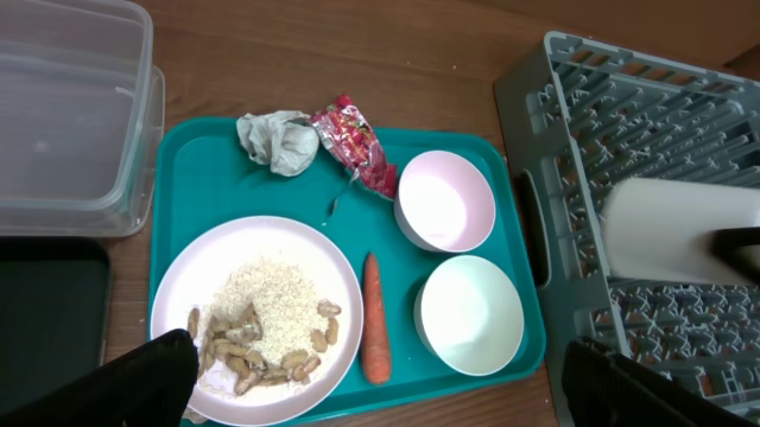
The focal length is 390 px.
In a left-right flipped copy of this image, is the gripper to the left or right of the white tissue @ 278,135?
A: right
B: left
B

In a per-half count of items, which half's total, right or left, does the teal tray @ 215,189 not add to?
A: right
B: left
A

